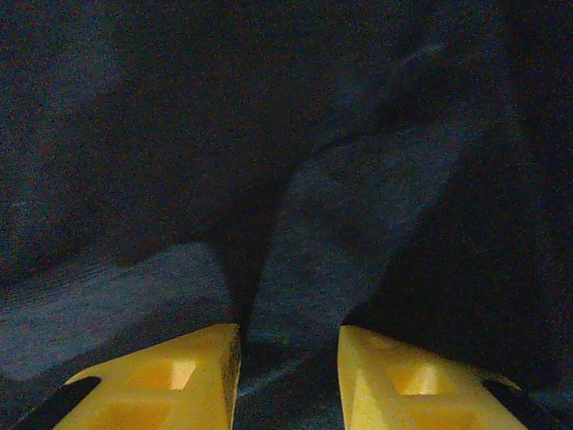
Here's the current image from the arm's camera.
* **distance camera to the point at (266, 112):** 7.7cm
* **distance the point at (248, 134) to the point at (120, 82):** 3.6cm
* **line length the point at (266, 112) to the point at (41, 171):** 7.1cm
* **depth at the point at (238, 229):** 8.9cm
* **the point at (41, 171) camera depth:** 10.0cm
